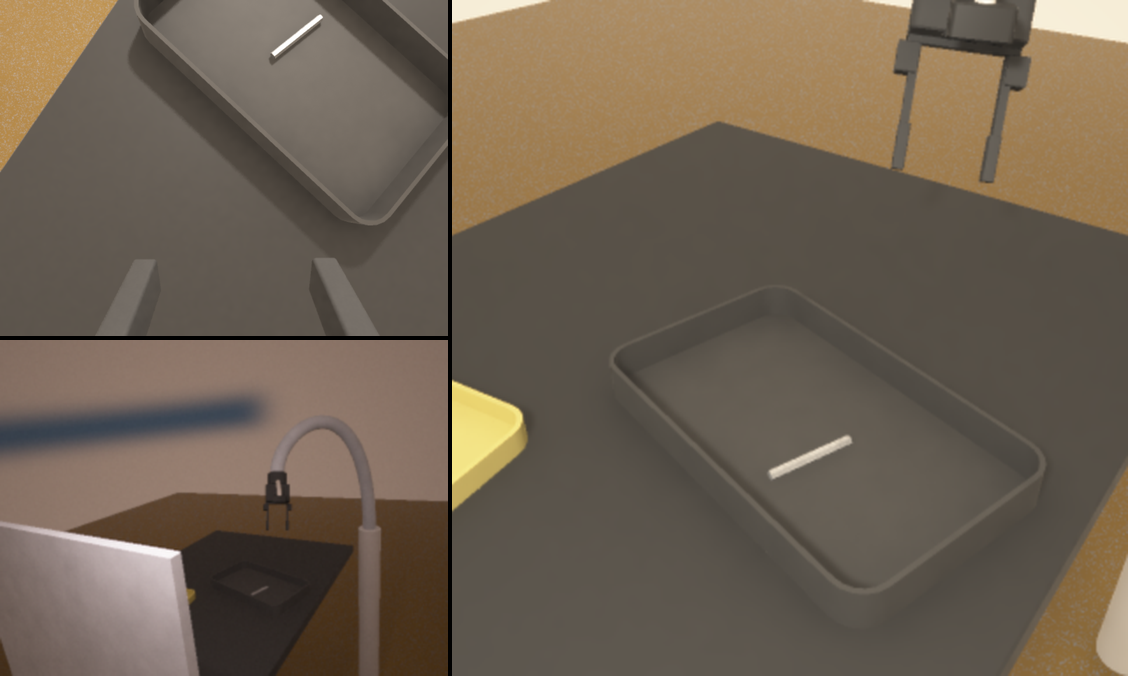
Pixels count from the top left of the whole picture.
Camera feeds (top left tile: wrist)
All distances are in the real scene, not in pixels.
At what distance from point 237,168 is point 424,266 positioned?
0.670 ft

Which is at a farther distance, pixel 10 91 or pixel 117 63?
pixel 10 91

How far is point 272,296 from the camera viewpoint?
24.0 centimetres

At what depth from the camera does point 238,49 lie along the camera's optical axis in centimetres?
26.2

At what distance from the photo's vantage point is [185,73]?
0.831 ft

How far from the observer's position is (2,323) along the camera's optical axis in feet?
0.73

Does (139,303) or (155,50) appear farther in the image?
(155,50)

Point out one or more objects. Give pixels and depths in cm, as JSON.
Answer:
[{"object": "tray", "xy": [319, 90], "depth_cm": 26.3}]

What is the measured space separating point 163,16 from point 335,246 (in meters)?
0.28

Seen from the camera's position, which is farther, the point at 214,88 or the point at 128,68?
the point at 128,68

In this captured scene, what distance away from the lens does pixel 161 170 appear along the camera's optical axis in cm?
24.6

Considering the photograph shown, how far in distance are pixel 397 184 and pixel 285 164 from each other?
108 mm

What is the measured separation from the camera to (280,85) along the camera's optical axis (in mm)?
261

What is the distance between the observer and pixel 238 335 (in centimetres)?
23.5

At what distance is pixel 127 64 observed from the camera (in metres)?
0.26

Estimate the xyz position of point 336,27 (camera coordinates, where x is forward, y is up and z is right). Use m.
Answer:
(0.273, 0.147, 0.117)

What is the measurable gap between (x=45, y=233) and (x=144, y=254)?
0.294 ft

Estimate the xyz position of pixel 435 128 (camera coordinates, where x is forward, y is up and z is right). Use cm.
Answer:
(26.8, 4.0, 21.7)
